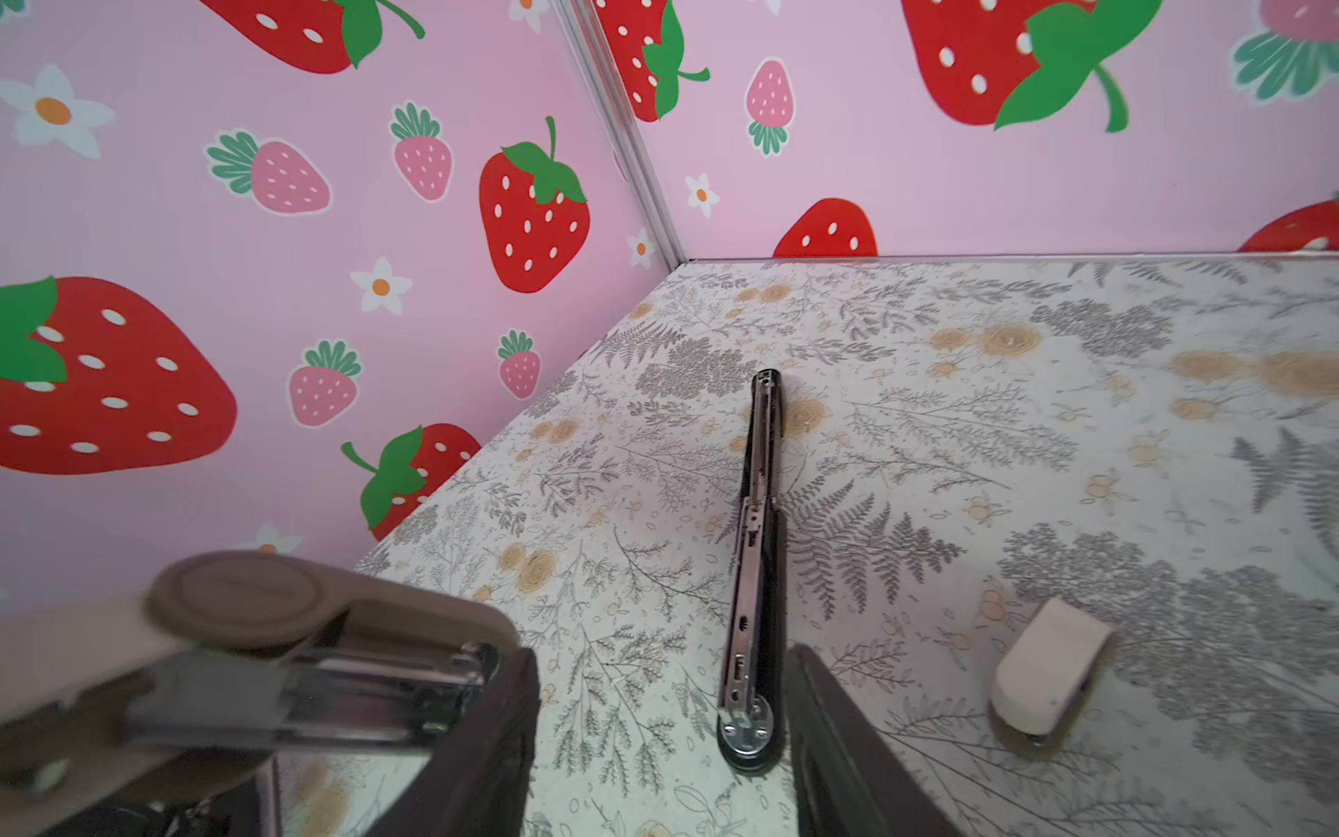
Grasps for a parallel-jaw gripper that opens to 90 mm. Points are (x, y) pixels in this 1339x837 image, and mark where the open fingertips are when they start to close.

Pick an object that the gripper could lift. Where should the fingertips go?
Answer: [[988, 650], [1112, 725]]

